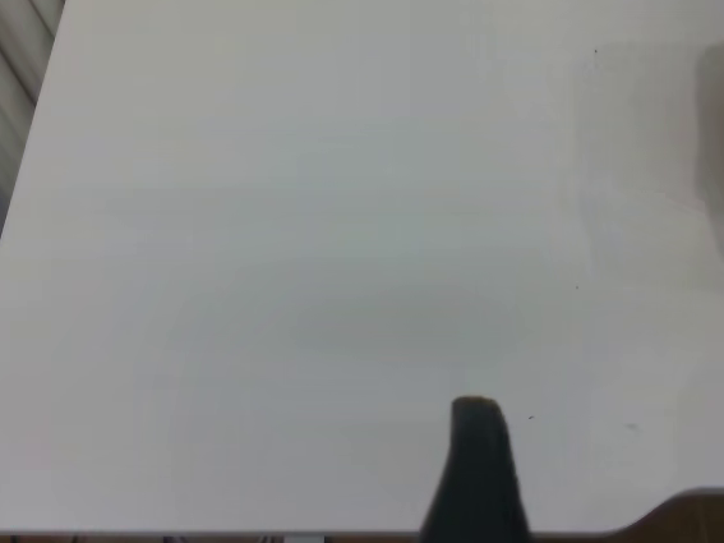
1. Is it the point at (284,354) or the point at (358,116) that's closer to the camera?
The point at (284,354).
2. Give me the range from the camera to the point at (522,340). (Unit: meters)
Approx. 0.49 metres.
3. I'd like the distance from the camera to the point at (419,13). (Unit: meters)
Approx. 0.63 metres.
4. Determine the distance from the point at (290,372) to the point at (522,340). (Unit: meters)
Approx. 0.15 metres.
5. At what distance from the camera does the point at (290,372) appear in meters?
Approx. 0.50 metres.
